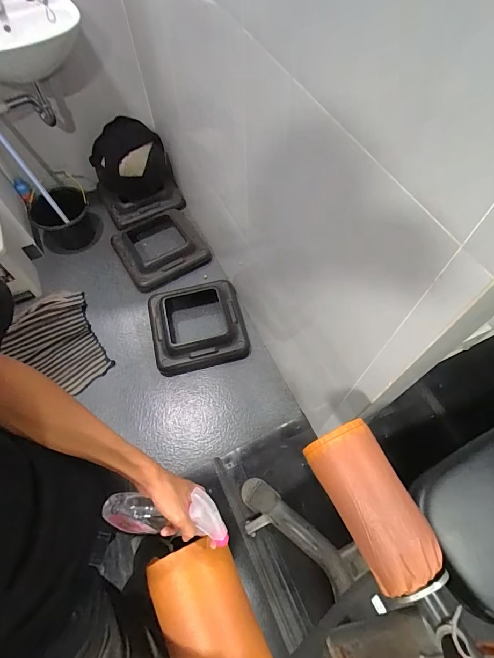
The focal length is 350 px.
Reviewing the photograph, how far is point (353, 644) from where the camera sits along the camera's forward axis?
570 mm

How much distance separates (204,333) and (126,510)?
0.978m

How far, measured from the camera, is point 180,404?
138.9 cm

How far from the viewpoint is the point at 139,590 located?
895mm

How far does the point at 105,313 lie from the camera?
1575mm

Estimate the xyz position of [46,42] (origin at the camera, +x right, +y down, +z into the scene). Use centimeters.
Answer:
(-68.6, -98.2, 120.8)

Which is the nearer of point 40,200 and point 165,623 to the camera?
point 165,623

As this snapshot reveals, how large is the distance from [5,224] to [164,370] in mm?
895

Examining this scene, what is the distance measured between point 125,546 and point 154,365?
25.70 inches

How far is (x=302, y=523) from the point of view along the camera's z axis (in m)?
1.119

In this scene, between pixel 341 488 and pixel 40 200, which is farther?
pixel 40 200

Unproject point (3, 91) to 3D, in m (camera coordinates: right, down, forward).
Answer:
(-0.938, -0.915, 1.357)

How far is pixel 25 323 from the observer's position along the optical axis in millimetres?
1517

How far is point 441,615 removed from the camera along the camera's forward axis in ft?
1.628

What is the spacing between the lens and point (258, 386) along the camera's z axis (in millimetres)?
1413

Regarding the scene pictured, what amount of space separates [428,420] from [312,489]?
531 millimetres

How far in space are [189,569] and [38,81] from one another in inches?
63.74

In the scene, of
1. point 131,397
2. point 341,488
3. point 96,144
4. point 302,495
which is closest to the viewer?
point 341,488

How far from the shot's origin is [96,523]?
0.528 meters

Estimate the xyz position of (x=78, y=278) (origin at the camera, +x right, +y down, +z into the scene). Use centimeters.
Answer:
(-79.1, -23.8, 165.0)

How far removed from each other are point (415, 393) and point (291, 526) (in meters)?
0.662

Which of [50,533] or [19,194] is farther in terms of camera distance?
[19,194]

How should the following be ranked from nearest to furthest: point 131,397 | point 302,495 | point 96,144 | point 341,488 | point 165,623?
point 165,623
point 341,488
point 302,495
point 131,397
point 96,144
